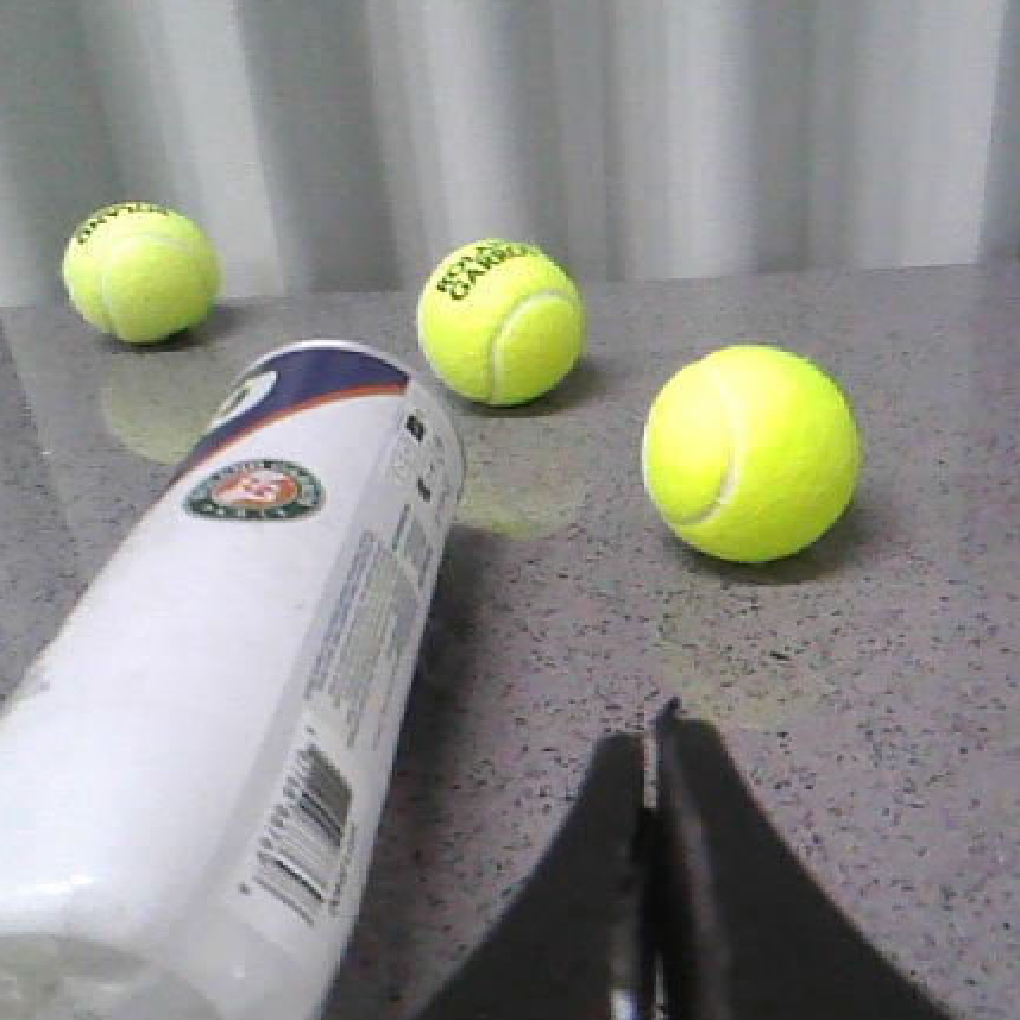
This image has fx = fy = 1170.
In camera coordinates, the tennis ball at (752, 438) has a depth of 334 mm.
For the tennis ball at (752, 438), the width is 65 mm.
